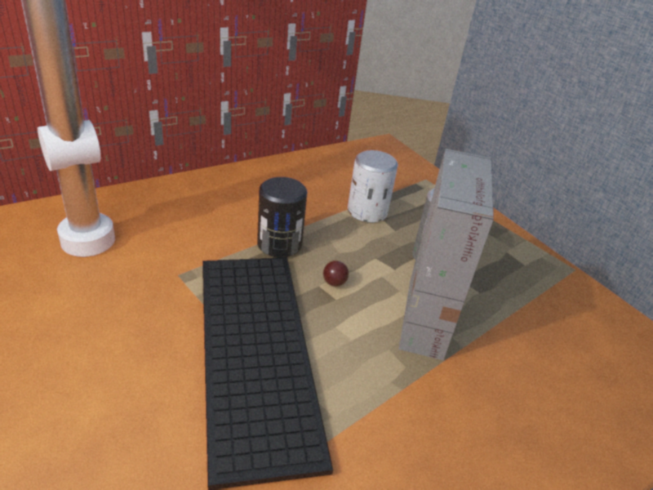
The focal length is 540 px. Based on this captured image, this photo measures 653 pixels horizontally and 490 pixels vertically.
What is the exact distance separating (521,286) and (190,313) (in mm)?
519

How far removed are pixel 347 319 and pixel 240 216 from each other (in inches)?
11.66

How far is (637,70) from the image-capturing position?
95.1 centimetres

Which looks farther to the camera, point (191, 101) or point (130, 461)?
point (191, 101)

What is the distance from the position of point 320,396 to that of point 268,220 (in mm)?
286

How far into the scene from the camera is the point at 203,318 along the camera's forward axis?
0.725m

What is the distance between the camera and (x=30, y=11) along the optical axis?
1.991 ft

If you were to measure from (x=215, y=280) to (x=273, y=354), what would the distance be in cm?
15.9

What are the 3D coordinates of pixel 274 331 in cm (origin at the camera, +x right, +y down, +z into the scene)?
(-6.8, 11.5, 71.6)

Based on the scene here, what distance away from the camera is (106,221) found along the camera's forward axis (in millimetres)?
835

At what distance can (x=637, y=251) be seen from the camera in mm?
1032

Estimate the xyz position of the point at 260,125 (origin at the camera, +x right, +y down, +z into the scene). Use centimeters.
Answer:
(-15.6, -28.4, 128.7)

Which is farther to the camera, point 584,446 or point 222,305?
point 222,305

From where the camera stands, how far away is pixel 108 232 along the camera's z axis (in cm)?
82.2

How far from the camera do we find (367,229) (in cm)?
95.6

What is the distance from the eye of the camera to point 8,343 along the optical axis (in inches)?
26.53

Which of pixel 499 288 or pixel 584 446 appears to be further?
pixel 499 288
